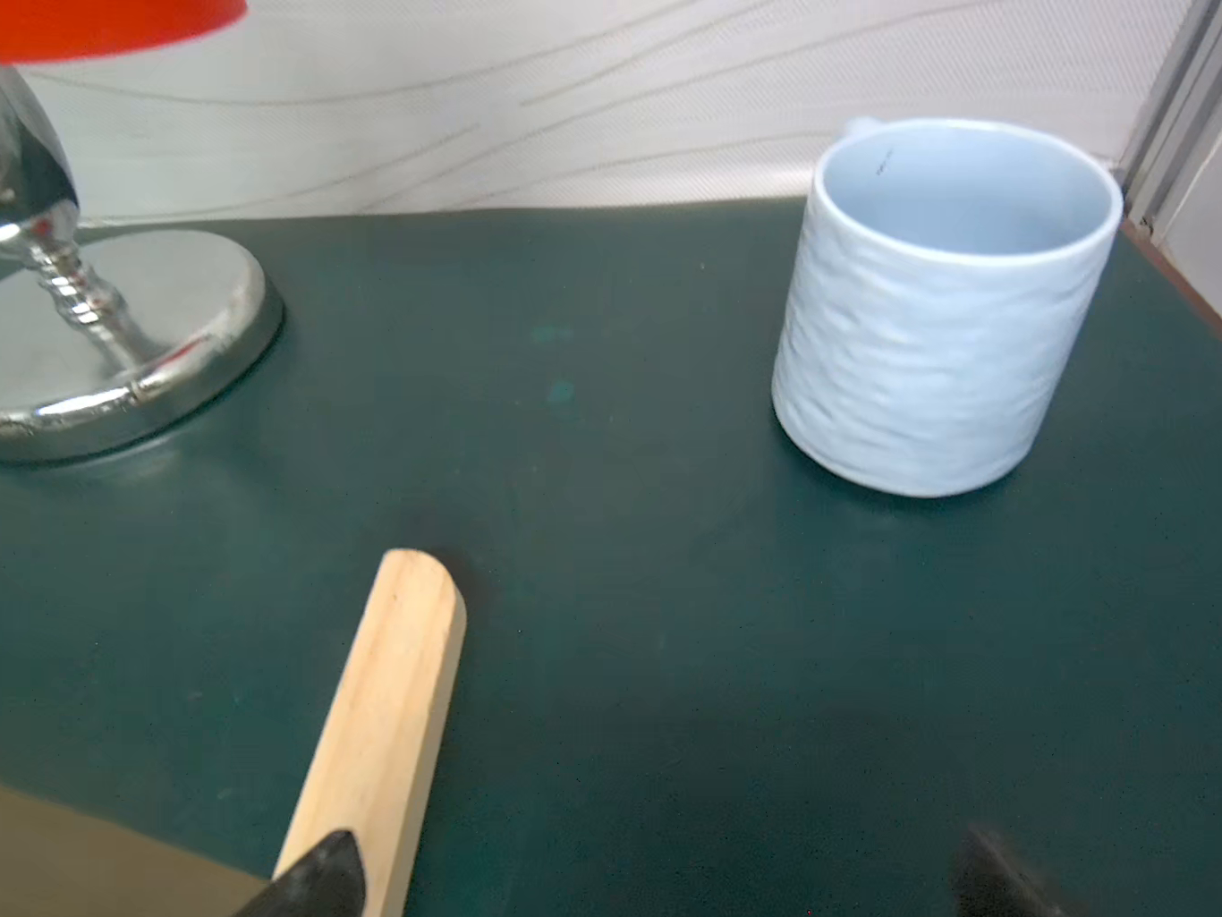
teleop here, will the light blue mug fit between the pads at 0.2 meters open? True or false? true
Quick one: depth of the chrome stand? About 0.275 meters from the camera.
